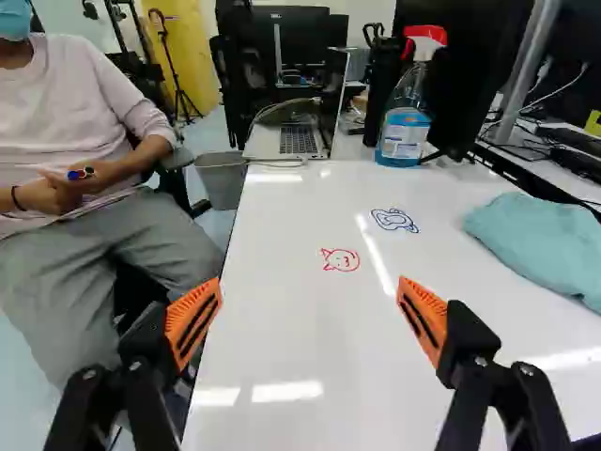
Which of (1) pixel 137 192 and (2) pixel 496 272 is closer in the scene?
(2) pixel 496 272

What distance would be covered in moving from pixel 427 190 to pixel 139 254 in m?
0.73

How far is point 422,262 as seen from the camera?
31.0 centimetres

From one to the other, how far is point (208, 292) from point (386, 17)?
5.03 m

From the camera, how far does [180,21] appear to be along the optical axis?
2.83m

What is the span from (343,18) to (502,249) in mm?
3275

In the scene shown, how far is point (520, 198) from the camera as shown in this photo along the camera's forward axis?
388mm

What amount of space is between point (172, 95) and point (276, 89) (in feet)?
9.56

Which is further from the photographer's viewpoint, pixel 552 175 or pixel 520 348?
pixel 552 175

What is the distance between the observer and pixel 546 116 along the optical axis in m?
0.91

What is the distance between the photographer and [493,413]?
0.18 metres

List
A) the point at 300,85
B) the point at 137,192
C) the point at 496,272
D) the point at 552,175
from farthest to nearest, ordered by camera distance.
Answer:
1. the point at 300,85
2. the point at 137,192
3. the point at 552,175
4. the point at 496,272

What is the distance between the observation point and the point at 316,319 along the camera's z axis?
243 mm

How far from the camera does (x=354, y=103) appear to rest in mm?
1007

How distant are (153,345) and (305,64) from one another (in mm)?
2064

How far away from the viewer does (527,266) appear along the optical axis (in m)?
0.29

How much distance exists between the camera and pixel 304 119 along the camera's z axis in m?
0.77

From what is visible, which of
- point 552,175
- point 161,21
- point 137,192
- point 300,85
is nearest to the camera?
point 552,175

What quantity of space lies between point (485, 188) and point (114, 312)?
0.90 meters

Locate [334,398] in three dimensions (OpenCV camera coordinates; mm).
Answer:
(22, 138, 187)

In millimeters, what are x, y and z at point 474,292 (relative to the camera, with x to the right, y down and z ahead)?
(203, 72, 272)

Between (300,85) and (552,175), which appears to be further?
(300,85)

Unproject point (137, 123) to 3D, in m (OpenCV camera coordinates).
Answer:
(-0.511, -0.330, 0.665)
